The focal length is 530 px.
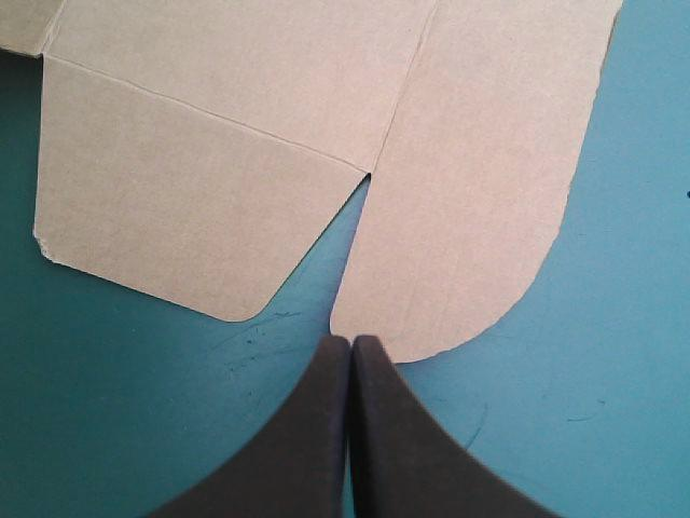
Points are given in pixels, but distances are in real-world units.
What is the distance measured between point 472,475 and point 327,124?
21.4 centimetres

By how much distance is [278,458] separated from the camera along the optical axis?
72mm

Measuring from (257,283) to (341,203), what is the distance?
56 mm

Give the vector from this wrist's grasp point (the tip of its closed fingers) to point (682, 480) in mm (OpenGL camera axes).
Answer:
(157, -83, -127)

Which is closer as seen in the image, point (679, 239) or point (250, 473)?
point (250, 473)

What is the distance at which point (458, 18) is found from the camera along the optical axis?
28.0 centimetres

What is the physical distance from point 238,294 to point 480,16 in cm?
18.9

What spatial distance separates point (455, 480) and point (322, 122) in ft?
0.71

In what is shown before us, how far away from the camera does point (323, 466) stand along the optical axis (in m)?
0.07

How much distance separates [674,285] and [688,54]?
125 mm

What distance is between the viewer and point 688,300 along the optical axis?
0.864 feet

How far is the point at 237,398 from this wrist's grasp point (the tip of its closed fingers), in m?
0.14

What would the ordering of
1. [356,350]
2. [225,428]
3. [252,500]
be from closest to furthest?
[252,500], [356,350], [225,428]

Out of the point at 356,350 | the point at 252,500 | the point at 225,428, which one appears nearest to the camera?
the point at 252,500

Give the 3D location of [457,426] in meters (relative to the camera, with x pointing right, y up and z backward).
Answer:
(0.053, -0.090, -0.250)

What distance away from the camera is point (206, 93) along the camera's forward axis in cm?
26.4

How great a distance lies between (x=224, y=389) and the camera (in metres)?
0.25

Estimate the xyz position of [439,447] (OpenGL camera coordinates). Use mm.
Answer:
(14, -30, -76)

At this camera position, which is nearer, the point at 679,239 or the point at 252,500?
the point at 252,500

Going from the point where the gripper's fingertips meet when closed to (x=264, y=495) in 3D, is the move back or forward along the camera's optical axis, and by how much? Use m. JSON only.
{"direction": "back", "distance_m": 0.060}

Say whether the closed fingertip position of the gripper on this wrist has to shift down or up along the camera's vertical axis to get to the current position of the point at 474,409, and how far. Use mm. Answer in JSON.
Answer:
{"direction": "down", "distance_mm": 50}

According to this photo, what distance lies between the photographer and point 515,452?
249 mm

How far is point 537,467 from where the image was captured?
0.25m

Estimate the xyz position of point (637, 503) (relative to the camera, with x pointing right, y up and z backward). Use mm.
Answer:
(135, -124, -247)

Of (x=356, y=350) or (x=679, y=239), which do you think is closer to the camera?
(x=356, y=350)

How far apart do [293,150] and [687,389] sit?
22.0 centimetres

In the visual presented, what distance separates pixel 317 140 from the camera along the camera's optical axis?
0.860 feet
